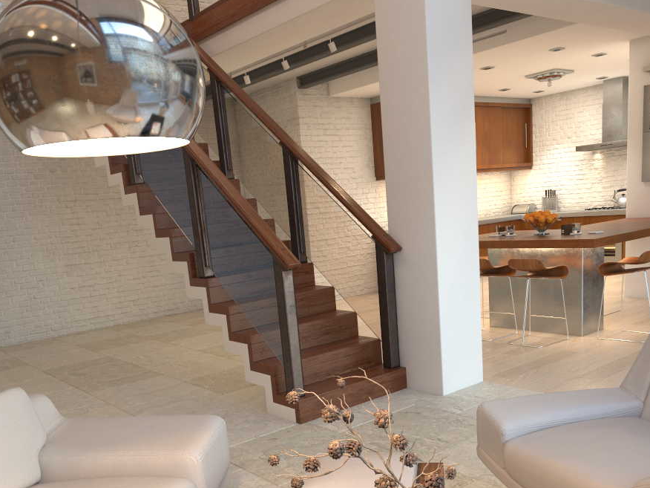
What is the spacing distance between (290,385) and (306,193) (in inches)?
69.6

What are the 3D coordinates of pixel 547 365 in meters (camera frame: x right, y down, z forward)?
(1.74, 0.95, 5.00)

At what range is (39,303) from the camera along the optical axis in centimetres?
831

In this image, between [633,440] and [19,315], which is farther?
[19,315]

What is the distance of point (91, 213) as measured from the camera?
28.8 feet

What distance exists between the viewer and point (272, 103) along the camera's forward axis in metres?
9.47

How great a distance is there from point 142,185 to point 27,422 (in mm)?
3251

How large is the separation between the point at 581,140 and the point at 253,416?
856cm

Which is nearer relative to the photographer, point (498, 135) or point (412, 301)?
point (412, 301)

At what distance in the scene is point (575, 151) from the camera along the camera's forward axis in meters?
11.1

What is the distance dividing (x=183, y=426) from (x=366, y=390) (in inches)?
79.7

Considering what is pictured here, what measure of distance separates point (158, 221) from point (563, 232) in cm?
363

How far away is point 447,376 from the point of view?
447 centimetres

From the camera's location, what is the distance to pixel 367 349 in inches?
189

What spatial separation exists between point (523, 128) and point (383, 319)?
311 inches

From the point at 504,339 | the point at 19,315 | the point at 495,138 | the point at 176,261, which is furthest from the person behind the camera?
the point at 495,138

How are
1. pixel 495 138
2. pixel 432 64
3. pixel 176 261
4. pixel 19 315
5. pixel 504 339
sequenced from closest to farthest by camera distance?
pixel 432 64 → pixel 176 261 → pixel 504 339 → pixel 19 315 → pixel 495 138

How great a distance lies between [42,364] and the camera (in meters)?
6.70

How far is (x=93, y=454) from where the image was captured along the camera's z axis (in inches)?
98.8

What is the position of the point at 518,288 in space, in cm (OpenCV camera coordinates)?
(189, 44, 637)

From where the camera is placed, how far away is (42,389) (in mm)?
5601

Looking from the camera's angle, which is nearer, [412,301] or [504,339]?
[412,301]

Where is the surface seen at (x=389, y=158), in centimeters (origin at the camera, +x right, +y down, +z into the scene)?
(44, -58, 465)
